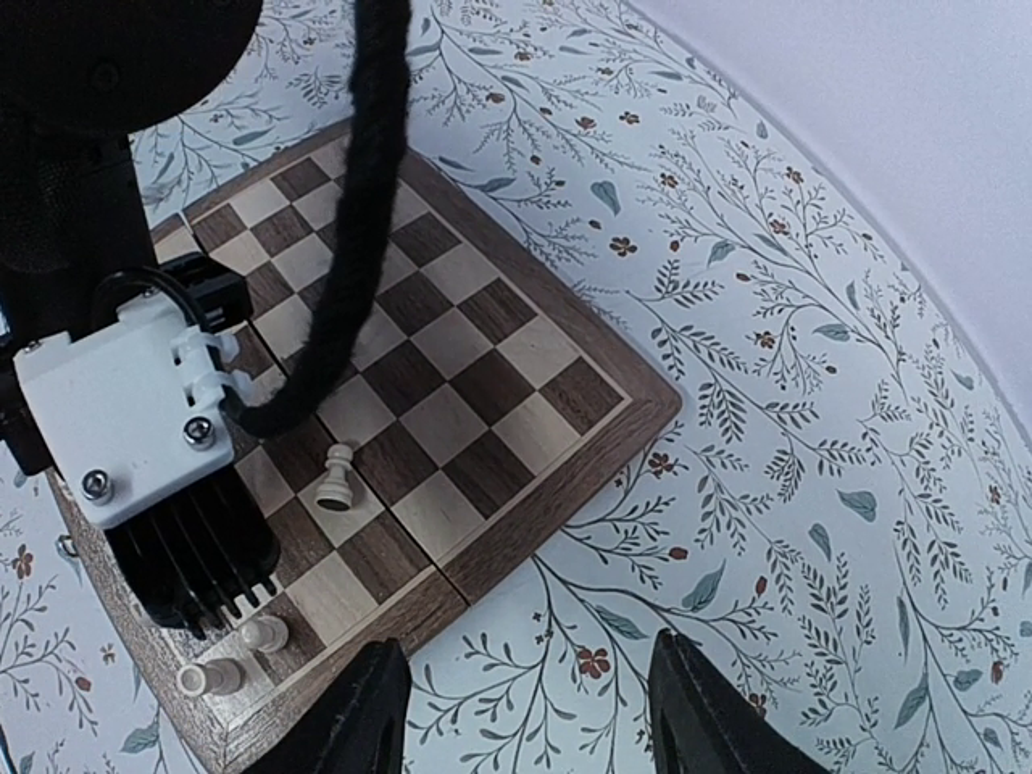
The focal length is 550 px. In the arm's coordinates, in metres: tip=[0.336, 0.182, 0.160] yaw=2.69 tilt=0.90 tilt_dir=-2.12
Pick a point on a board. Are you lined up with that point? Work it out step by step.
Board: pixel (489, 403)
Where the gripper would land if lowered vertically: (488, 646)
Error right in the image ≈ 0.000 m
Error up in the image ≈ 0.110 m
Image right, in the arm's axes = (cos(yaw), sin(yaw)) = (cos(2.69), sin(2.69)) = (-0.900, 0.436)
Image up, in the arm's axes = (-sin(yaw), cos(yaw)) = (-0.436, -0.900)
Move = error right × image right + error up × image up = 0.000 × (-0.900, 0.436) + 0.110 × (-0.436, -0.900) = (-0.048, -0.099) m
New position = tip + move = (0.336, 0.182) + (-0.048, -0.099) = (0.288, 0.083) m
Length of the move = √((-0.048)² + (-0.099)²) = 0.110 m
Lined up (within 0.02 m)? 0.110 ≥ 0.02, so no
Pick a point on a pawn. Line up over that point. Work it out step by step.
Pawn: pixel (334, 495)
Where the gripper would land if lowered vertically: (488, 646)
Error right in the image ≈ -0.065 m
Error up in the image ≈ 0.061 m
Image right, in the arm's axes = (cos(yaw), sin(yaw)) = (cos(2.69), sin(2.69)) = (-0.900, 0.436)
Image up, in the arm's axes = (-sin(yaw), cos(yaw)) = (-0.436, -0.900)
Move = error right × image right + error up × image up = -0.065 × (-0.900, 0.436) + 0.061 × (-0.436, -0.900) = (0.032, -0.083) m
New position = tip + move = (0.336, 0.182) + (0.032, -0.083) = (0.368, 0.099) m
Length of the move = √(0.032² + (-0.083)²) = 0.089 m
Lined up to begin with (within 0.02 m)? 0.089 ≥ 0.02, so no
